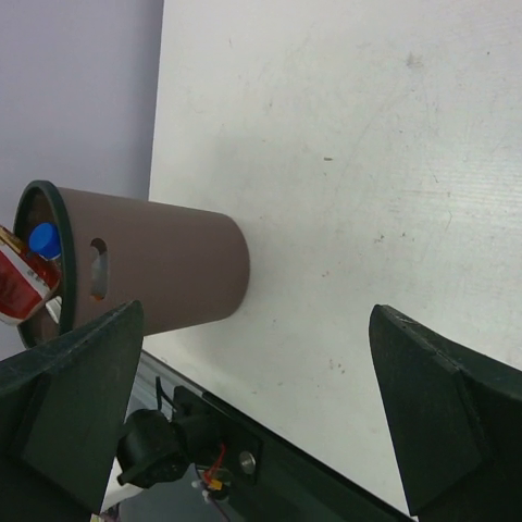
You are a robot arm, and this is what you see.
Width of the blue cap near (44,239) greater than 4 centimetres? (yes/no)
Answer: no
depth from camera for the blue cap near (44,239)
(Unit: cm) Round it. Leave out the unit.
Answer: 40
